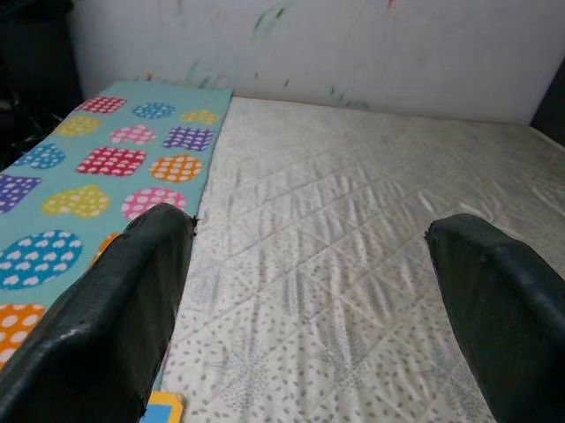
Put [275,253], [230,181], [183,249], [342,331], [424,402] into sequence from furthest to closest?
[230,181]
[275,253]
[342,331]
[424,402]
[183,249]

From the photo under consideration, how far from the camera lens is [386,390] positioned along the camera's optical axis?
0.489m

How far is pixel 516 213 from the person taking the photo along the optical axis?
92.1 cm

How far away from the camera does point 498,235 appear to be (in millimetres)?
81

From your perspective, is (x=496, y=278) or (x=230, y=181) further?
(x=230, y=181)

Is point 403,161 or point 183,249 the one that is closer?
point 183,249

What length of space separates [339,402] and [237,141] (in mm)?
778

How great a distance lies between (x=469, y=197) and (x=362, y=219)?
35.0 cm

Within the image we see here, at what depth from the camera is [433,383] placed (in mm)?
505

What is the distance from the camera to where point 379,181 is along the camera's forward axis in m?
0.965

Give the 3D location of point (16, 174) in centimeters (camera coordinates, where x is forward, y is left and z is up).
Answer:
(80.0, 59.2, 7.3)

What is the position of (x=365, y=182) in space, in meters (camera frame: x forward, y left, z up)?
(0.952, -0.218, 0.066)

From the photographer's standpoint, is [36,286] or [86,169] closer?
[36,286]

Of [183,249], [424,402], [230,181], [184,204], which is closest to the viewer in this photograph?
[183,249]

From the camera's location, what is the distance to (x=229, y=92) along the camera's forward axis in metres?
1.372

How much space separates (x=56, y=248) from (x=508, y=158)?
130.9 centimetres

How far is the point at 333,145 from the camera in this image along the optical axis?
1.119 metres

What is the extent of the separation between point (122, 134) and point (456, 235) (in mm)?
1063

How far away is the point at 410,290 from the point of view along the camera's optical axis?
2.125 feet

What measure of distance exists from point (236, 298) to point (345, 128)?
84.4 cm

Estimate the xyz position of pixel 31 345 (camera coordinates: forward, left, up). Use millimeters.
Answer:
(53, 37, -20)

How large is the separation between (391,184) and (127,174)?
26.20 inches

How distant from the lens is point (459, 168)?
109.8 cm
